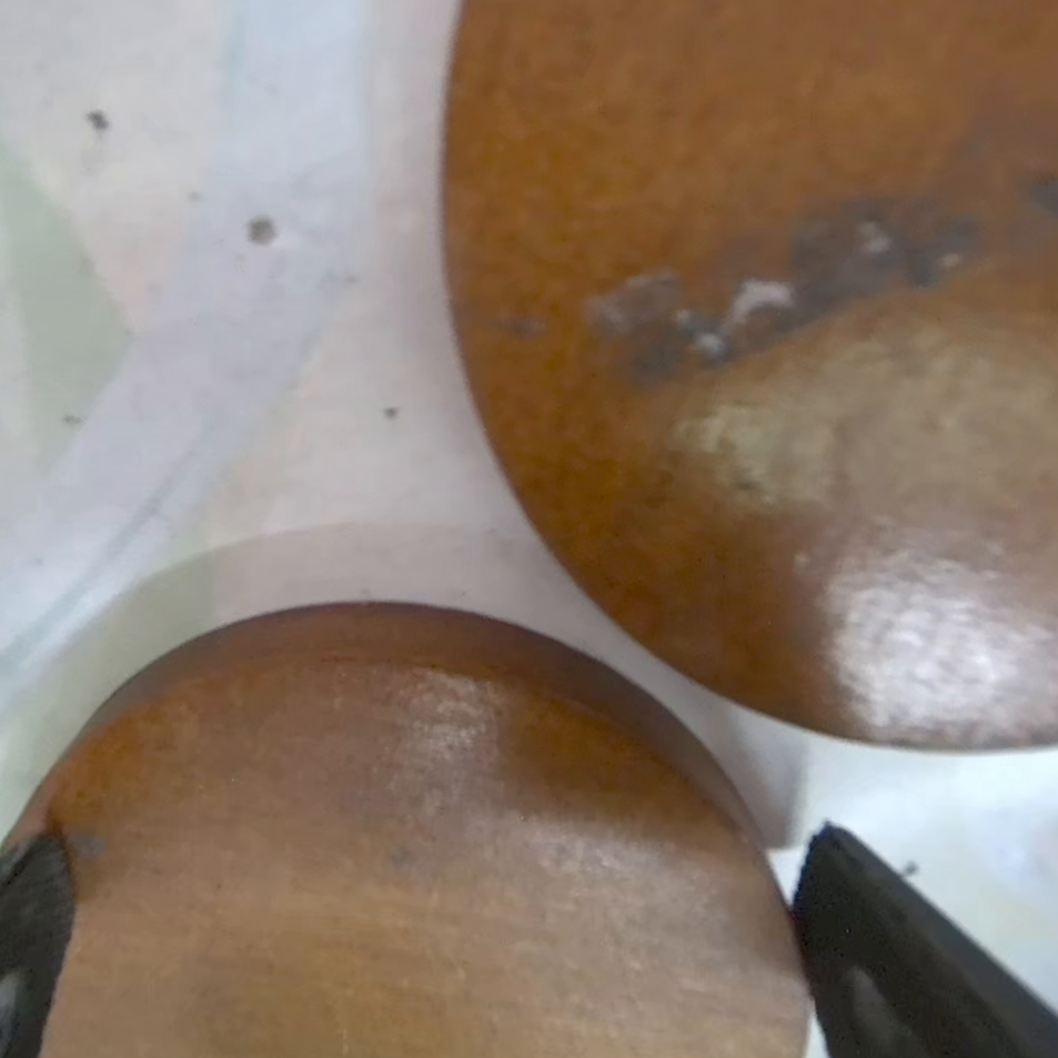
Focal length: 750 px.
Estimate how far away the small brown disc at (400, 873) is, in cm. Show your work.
Physical size ~ 8.5 cm
Opposite edges: (72, 873), (771, 873)
Size in the image = 771 - 72 = 699 px
Depth = focal length * physical size / size in the image = 750 * 8.5 / 699 = 9.1 cm
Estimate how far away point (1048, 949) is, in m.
0.103
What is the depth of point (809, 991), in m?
0.093
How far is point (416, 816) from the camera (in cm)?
8.8
